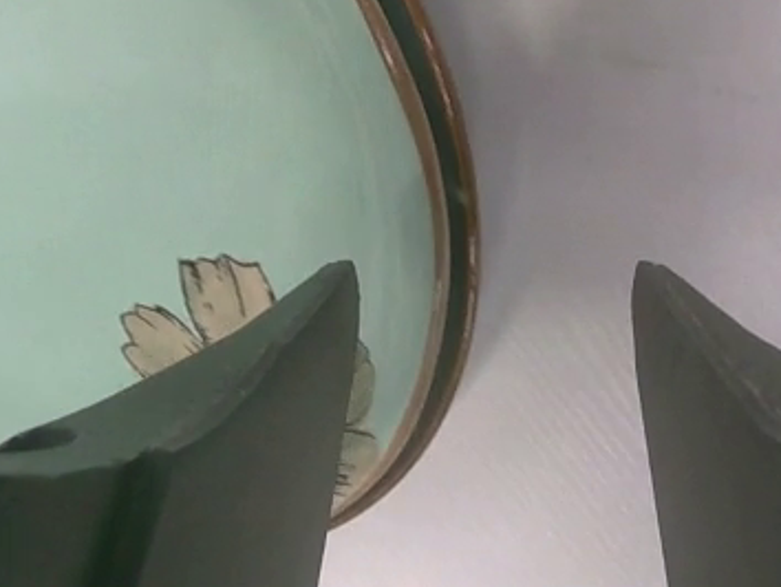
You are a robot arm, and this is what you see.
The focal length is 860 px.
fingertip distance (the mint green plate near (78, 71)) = 12.4 centimeters
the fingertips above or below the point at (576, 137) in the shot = below
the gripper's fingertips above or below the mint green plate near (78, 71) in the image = below
